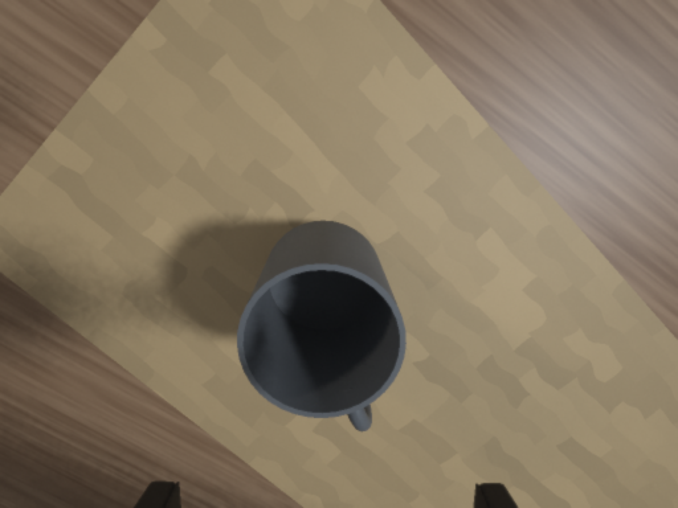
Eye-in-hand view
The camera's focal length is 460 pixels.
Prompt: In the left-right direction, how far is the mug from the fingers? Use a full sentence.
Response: The TCP must translate sideways to align with the mug, by 6 mm to the left.

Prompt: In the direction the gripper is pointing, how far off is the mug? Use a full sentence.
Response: Depth-wise, along the approach, the mug lies in front of the fingers by 188 mm.

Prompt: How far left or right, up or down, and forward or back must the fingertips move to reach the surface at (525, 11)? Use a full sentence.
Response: In the tool frame, the surface at (525, 11) is offset from the fingertips by 121 mm to the right, 186 mm up and 189 mm forward.

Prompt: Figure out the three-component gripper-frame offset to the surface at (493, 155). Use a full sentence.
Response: To touch the surface at (493, 155), the robot must shift its gripper 108 mm to the right, 99 mm up and 190 mm forward.

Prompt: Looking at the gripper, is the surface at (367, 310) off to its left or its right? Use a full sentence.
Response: In this image, the surface at (367, 310) sits on the gripper's right.

